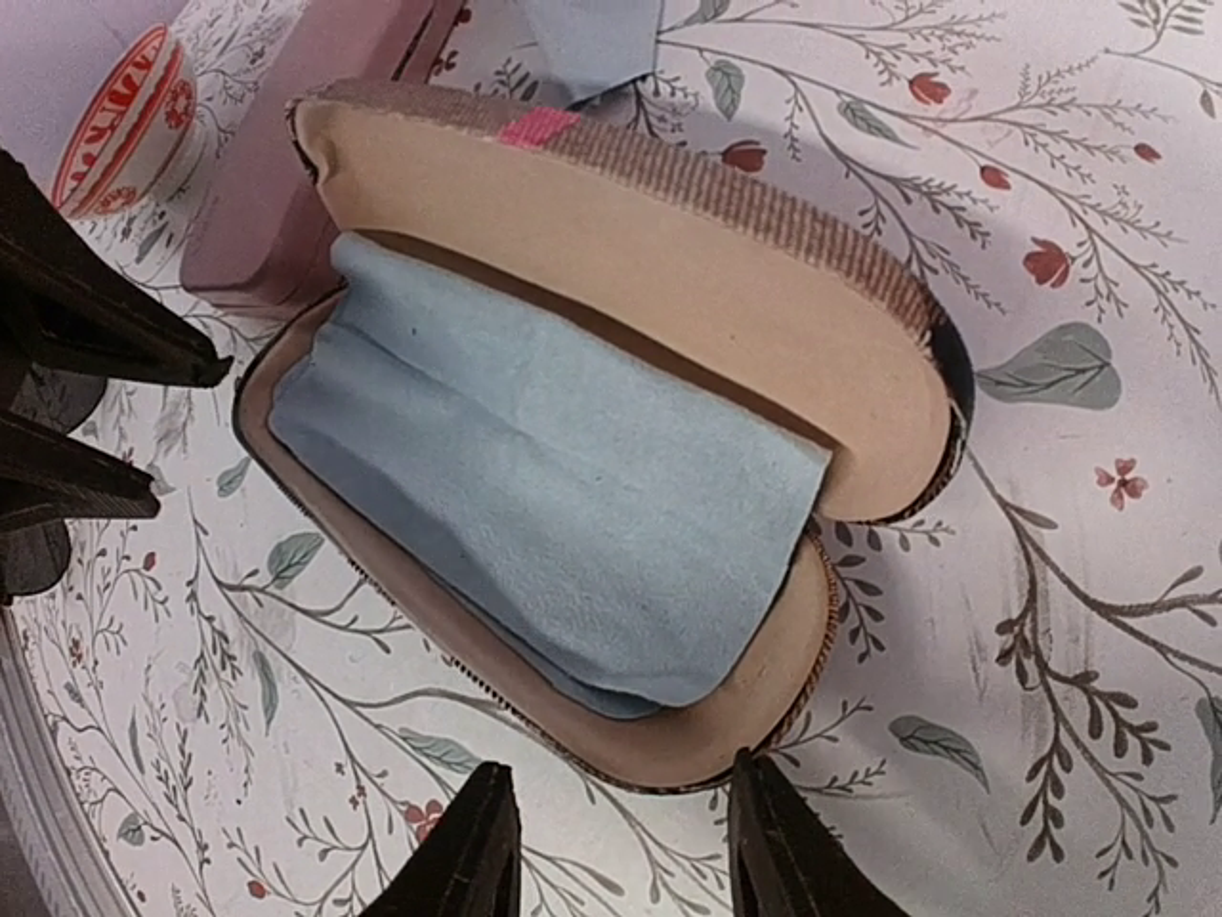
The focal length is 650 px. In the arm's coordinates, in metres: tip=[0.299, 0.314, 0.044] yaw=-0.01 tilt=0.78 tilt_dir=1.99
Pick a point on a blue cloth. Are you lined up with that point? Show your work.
Blue cloth: pixel (608, 507)
Going straight down, the gripper lands at: (633, 781)
Gap right in the picture ≈ -0.010 m
Gap up in the picture ≈ 0.050 m
Picture right, in the arm's axes = (cos(yaw), sin(yaw)) = (cos(-0.01), sin(-0.01)) = (1.000, -0.010)
Picture up, in the arm's axes = (-sin(yaw), cos(yaw)) = (0.010, 1.000)
Move = gap right × picture right + gap up × picture up = -0.010 × (1.000, -0.010) + 0.050 × (0.010, 1.000) = (-0.009, 0.050) m
Target = tip + move = (0.299, 0.314) + (-0.009, 0.050) = (0.290, 0.364) m
Length of the move = √((-0.009)² + 0.050²) = 0.051 m
Lined up (within 0.02 m)? 0.051 ≥ 0.02, so no
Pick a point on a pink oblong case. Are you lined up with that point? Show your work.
Pink oblong case: pixel (260, 237)
Going straight down, the gripper lands at: (633, 781)
Gap right in the picture ≈ -0.115 m
Gap up in the picture ≈ 0.137 m
Picture right, in the arm's axes = (cos(yaw), sin(yaw)) = (cos(-0.01), sin(-0.01)) = (1.000, -0.010)
Picture up, in the arm's axes = (-sin(yaw), cos(yaw)) = (0.010, 1.000)
Move = gap right × picture right + gap up × picture up = -0.115 × (1.000, -0.010) + 0.137 × (0.010, 1.000) = (-0.114, 0.138) m
Target = tip + move = (0.299, 0.314) + (-0.114, 0.138) = (0.185, 0.452) m
Length of the move = √((-0.114)² + 0.138²) = 0.179 m
Lined up (within 0.02 m)? 0.179 ≥ 0.02, so no
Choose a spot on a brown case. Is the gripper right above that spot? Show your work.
Brown case: pixel (707, 272)
Going straight down, the gripper lands at: (633, 781)
Gap right in the picture ≈ 0.020 m
Gap up in the picture ≈ 0.079 m
Picture right, in the arm's axes = (cos(yaw), sin(yaw)) = (cos(-0.01), sin(-0.01)) = (1.000, -0.010)
Picture up, in the arm's axes = (-sin(yaw), cos(yaw)) = (0.010, 1.000)
Move = gap right × picture right + gap up × picture up = 0.020 × (1.000, -0.010) + 0.079 × (0.010, 1.000) = (0.021, 0.079) m
Target = tip + move = (0.299, 0.314) + (0.021, 0.079) = (0.320, 0.393) m
Length of the move = √(0.021² + 0.079²) = 0.082 m
Lined up (within 0.02 m)? 0.082 ≥ 0.02, so no
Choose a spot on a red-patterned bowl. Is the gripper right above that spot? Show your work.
Red-patterned bowl: pixel (134, 128)
Going straight down, the gripper lands at: (633, 781)
Gap right in the picture ≈ -0.220 m
Gap up in the picture ≈ 0.226 m
Picture right, in the arm's axes = (cos(yaw), sin(yaw)) = (cos(-0.01), sin(-0.01)) = (1.000, -0.010)
Picture up, in the arm's axes = (-sin(yaw), cos(yaw)) = (0.010, 1.000)
Move = gap right × picture right + gap up × picture up = -0.220 × (1.000, -0.010) + 0.226 × (0.010, 1.000) = (-0.218, 0.228) m
Target = tip + move = (0.299, 0.314) + (-0.218, 0.228) = (0.081, 0.542) m
Length of the move = √((-0.218)² + 0.228²) = 0.315 m
Lined up (within 0.02 m)? 0.315 ≥ 0.02, so no
